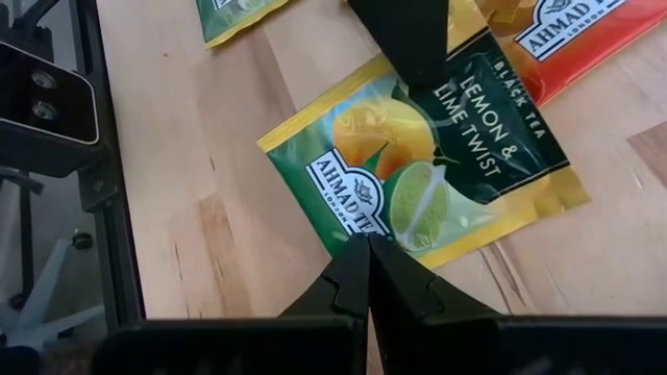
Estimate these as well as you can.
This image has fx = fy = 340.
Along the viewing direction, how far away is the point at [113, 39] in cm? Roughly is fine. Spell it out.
Twenty centimetres

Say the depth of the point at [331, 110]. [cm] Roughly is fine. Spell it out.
Twelve centimetres

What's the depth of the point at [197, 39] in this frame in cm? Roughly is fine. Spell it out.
Seventeen centimetres

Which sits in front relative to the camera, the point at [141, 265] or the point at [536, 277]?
The point at [536, 277]

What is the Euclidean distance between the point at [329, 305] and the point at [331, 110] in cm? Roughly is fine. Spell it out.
Eight centimetres

